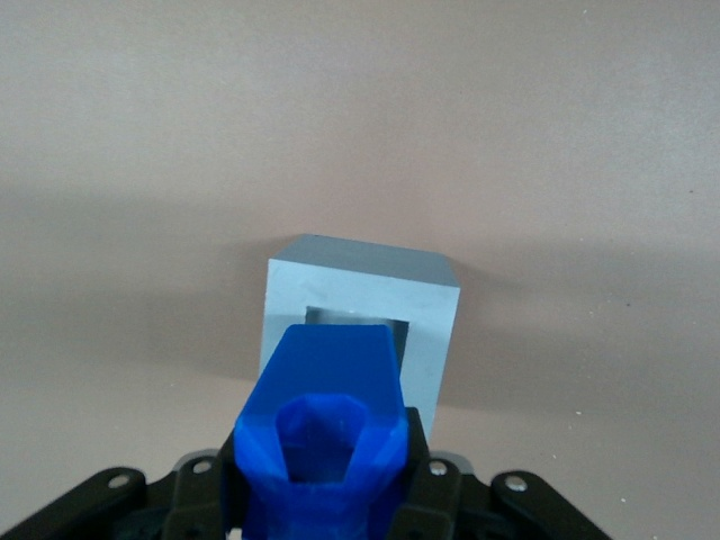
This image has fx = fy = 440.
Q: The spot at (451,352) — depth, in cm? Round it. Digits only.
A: 29
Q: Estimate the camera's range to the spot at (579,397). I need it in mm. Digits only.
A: 294
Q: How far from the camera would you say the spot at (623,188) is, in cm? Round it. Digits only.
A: 26
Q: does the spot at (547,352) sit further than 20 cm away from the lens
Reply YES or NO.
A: YES.
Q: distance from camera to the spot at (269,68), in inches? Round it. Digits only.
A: 10
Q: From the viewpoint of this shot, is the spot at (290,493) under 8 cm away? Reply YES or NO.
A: NO.
